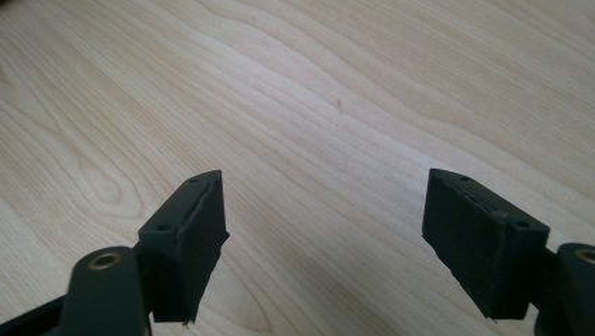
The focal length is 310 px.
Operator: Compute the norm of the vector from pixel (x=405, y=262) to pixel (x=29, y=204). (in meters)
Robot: 0.173 meters.
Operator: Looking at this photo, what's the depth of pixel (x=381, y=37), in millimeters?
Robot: 173 millimeters.
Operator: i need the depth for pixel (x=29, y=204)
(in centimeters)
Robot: 14.2 centimeters.
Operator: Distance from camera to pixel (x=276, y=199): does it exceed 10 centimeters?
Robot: Yes.
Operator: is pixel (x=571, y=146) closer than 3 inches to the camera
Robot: No.
